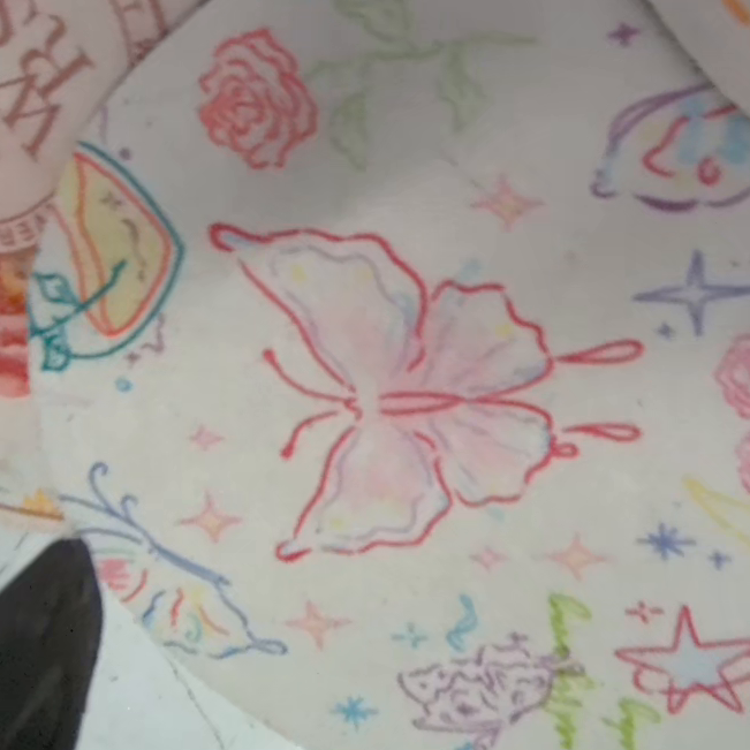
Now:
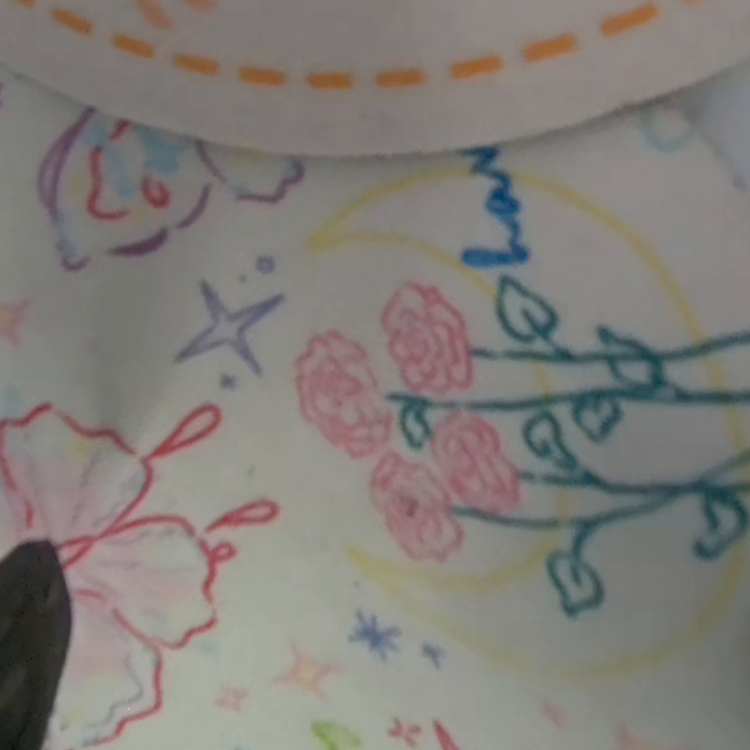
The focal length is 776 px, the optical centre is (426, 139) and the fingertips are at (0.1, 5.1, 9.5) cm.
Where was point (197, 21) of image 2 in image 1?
out of view
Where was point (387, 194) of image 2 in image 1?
out of view
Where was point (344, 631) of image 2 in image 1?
[636, 534]
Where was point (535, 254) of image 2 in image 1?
out of view
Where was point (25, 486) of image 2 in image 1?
[430, 338]
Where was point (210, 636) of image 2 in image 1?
[506, 507]
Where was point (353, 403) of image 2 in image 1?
out of view
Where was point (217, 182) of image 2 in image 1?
out of view
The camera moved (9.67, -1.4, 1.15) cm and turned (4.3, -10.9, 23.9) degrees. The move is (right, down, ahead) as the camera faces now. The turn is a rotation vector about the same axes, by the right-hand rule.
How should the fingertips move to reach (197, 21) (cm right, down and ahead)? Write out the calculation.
Same point in image 1: out of view, so can't triangulate
Depth by eye ≈ 8.5 cm
Right of the camera = (x - centre x) · depth / focal length = (197 - 426) · 8.5 / 776 = -2.5 cm
Down from the camera = (y - centre y) · depth / focal length = (21 - 139) · 8.5 / 776 = -1.3 cm
Offset = (right, down, depth) - fingertips = (-2.5, -1.3, 8.5) - (0.1, 5.1, 9.5) = (-2.6, -6.4, -1.0) cm
Between the fingers? no
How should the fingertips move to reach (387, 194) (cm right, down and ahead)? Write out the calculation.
Same point in image 1: out of view, so can't triangulate
Depth by eye ≈ 8.7 cm
Right of the camera = (x - centre x) · depth / focal length = (387 - 426) · 8.7 / 776 = -0.4 cm
Down from the camera = (y - centre y) · depth / focal length = (194 - 139) · 8.7 / 776 = 0.6 cm
Offset = (right, down, depth) - fingertips = (-0.4, 0.6, 8.7) - (0.1, 5.1, 9.5) = (-0.5, -4.5, -0.8) cm
Between the fingers? no
